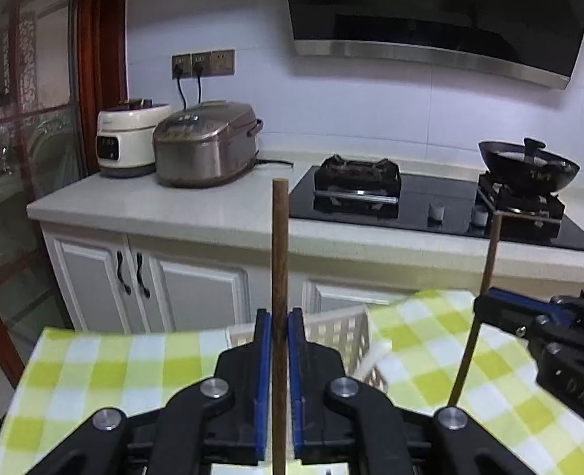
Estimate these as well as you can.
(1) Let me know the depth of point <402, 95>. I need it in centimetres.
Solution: About 103.5 cm
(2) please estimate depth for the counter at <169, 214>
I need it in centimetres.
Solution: About 75.5 cm
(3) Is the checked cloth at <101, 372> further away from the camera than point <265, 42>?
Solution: No
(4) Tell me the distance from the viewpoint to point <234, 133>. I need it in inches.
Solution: About 36.2 in
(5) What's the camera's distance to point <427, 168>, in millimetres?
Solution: About 1088 mm
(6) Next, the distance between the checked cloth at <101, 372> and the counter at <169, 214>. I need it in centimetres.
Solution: About 41.1 cm
